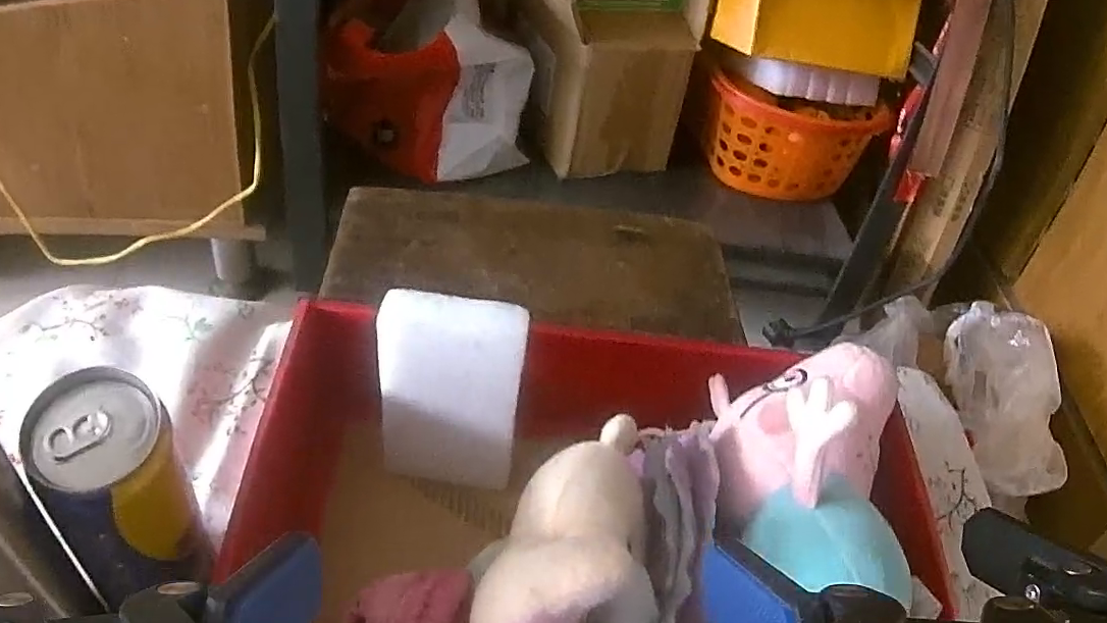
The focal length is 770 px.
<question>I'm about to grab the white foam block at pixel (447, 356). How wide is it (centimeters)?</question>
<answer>From the image, the width of the white foam block at pixel (447, 356) is estimated at 5.8 cm.</answer>
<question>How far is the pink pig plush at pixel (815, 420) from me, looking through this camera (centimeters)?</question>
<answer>The pink pig plush at pixel (815, 420) has a depth from the camera of 26.3 cm.</answer>
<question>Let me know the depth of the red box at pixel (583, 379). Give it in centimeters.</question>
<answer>The red box at pixel (583, 379) sits 36.3 cm from the camera.</answer>
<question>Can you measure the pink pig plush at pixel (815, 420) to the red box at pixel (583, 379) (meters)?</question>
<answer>The 3D distance between the pink pig plush at pixel (815, 420) and the red box at pixel (583, 379) comes to 0.127 m.</answer>
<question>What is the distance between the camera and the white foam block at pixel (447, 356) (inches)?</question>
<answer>The distance from the camera to the white foam block at pixel (447, 356) is 12.0 in.</answer>
